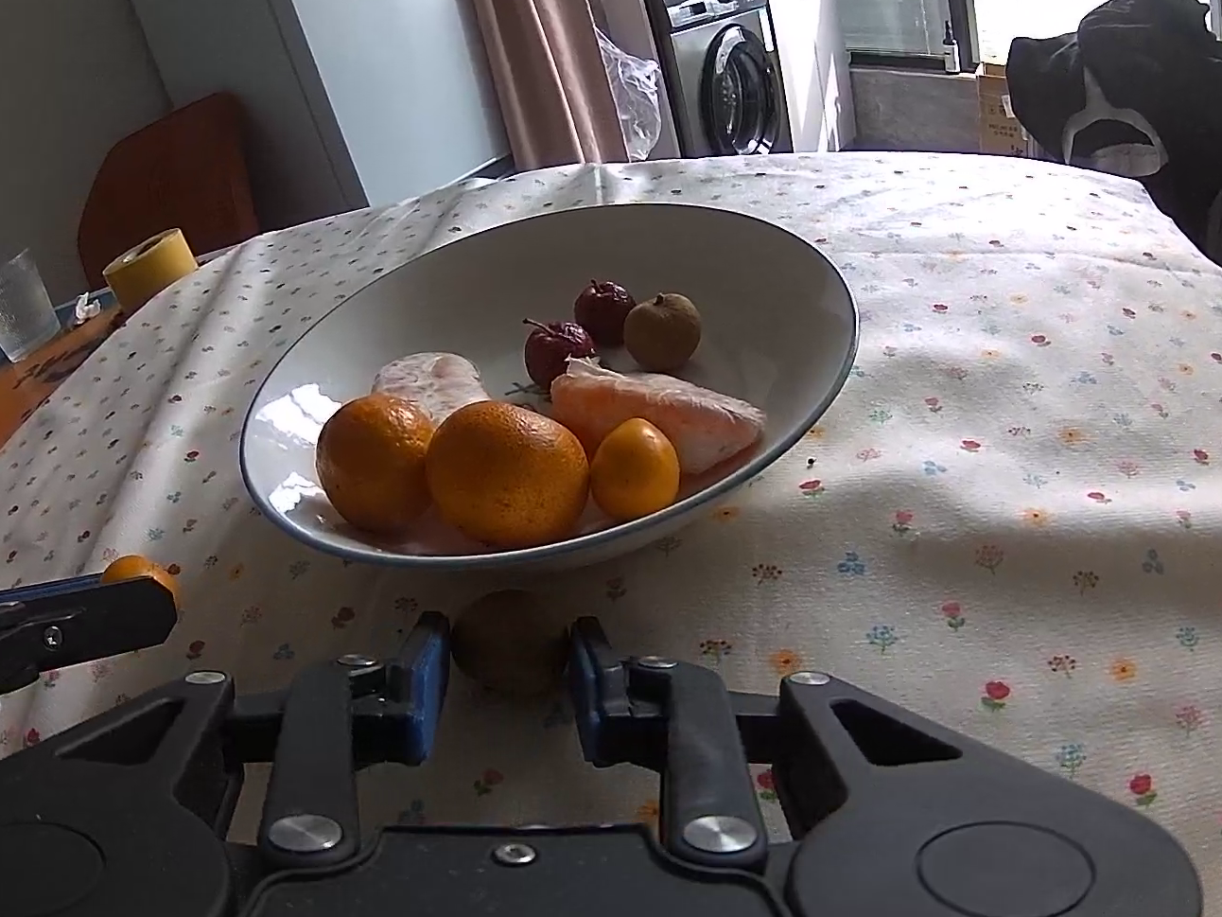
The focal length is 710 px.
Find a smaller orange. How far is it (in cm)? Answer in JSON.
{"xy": [370, 453], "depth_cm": 19.2}
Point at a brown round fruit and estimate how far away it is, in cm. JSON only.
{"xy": [664, 329], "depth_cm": 23.1}
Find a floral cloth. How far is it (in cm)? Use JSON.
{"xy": [1011, 530], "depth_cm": 15.0}
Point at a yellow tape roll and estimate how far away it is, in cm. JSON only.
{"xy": [165, 256], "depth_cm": 51.9}
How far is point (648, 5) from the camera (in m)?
1.32
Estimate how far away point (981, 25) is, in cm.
174.5
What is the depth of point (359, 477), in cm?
19.2
